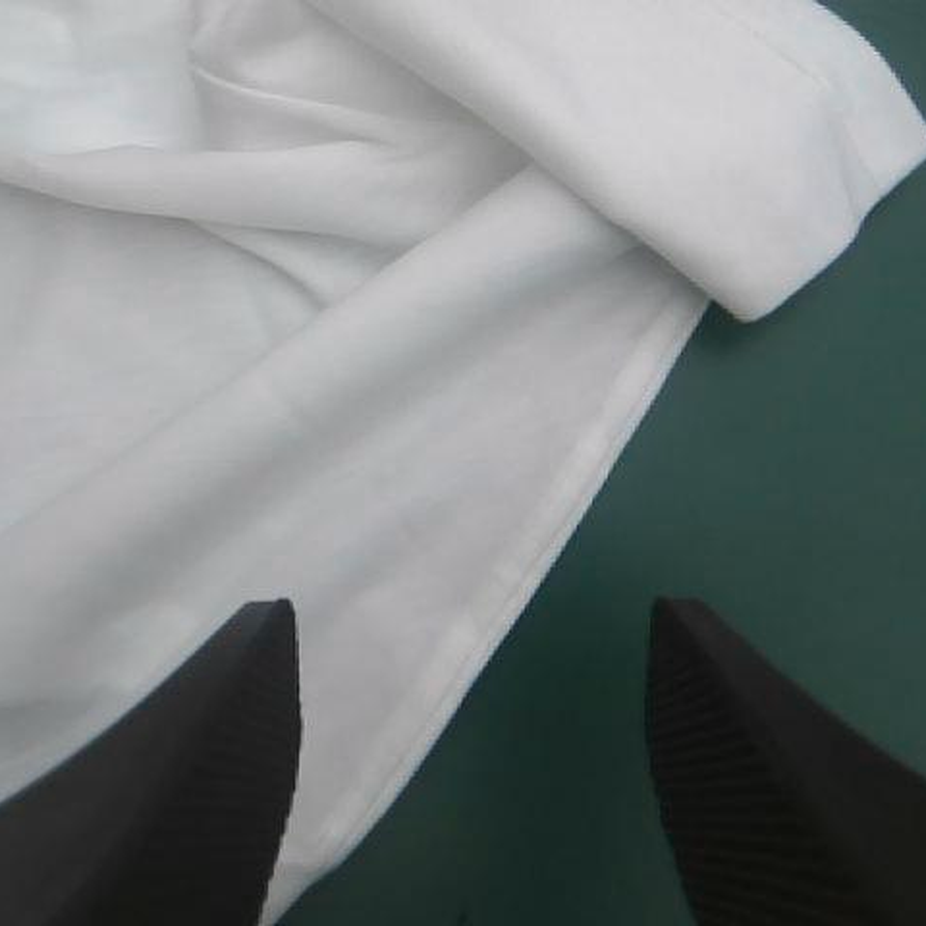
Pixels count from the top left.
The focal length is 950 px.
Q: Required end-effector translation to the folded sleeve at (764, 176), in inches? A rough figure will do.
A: 3 in to the right; 2 in up; 5 in forward
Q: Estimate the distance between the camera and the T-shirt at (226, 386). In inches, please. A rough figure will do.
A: About 9 in
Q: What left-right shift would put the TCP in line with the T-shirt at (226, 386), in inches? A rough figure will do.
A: 2 in to the left
